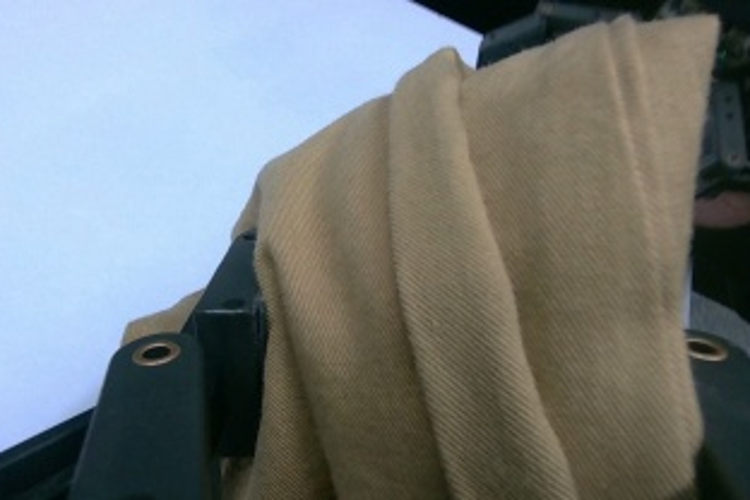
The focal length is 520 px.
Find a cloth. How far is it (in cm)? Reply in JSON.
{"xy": [486, 313], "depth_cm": 6.4}
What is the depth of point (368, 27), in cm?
41.2
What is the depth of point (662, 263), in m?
0.060
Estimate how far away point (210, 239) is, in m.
0.240
